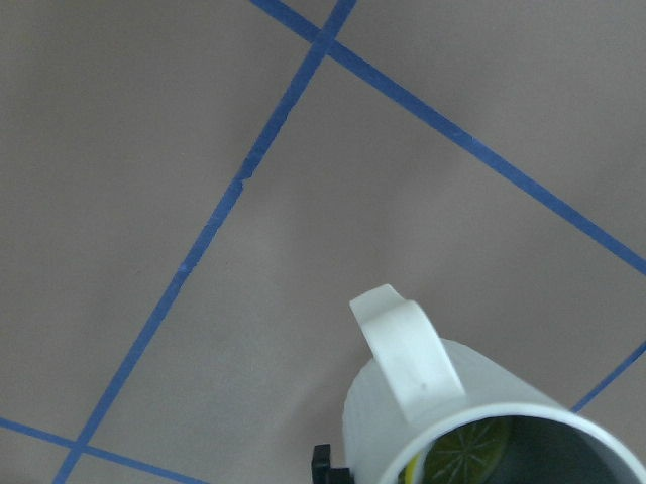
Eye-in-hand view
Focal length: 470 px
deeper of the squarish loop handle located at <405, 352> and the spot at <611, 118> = the spot at <611, 118>
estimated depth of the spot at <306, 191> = 32.7 centimetres
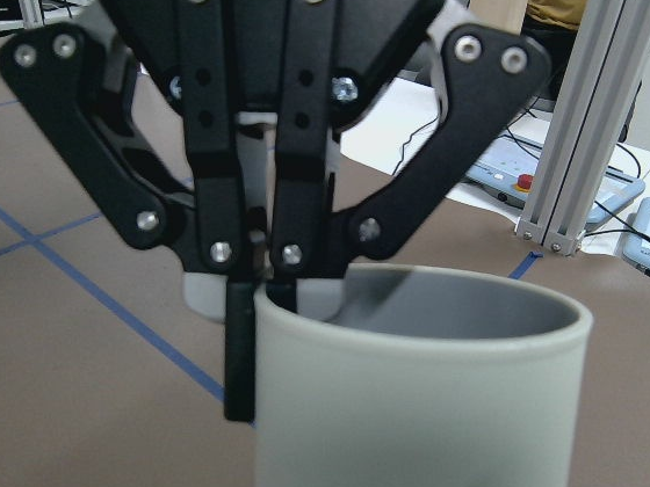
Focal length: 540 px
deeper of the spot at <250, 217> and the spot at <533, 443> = the spot at <250, 217>
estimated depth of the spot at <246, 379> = 14.3 centimetres
